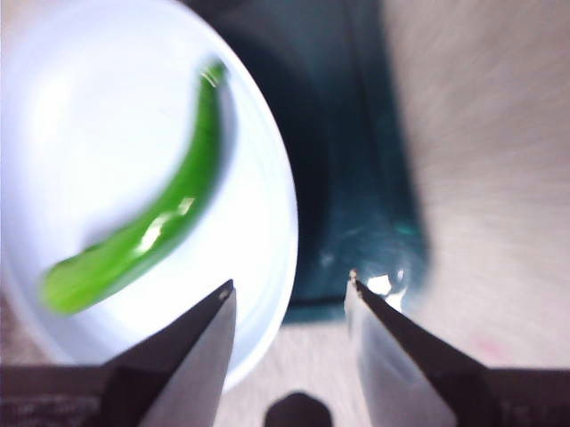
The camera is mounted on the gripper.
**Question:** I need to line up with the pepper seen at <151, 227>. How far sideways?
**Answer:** left: 2.6 inches

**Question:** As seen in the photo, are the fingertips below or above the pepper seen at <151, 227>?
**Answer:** below

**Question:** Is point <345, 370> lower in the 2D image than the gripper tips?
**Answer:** yes

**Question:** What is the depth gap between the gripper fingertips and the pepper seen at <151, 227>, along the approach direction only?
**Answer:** 2.8 inches

